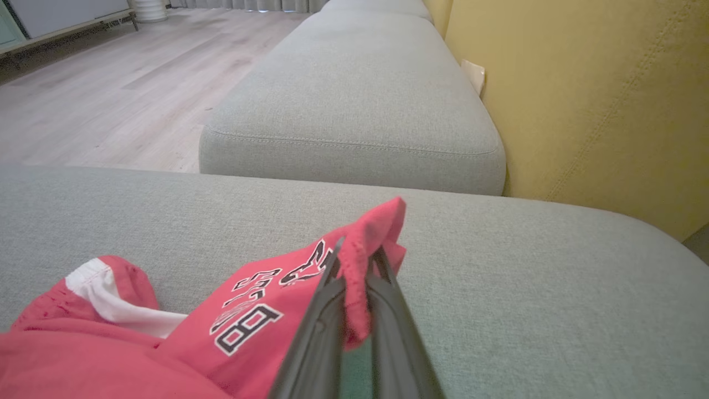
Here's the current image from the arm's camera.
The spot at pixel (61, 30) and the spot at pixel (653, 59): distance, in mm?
2815 mm
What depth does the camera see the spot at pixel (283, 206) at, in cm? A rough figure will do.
28 cm
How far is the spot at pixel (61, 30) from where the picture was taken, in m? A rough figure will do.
1.62 m
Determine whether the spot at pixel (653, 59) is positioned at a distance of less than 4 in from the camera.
no
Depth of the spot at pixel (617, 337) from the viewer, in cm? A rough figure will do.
19 cm
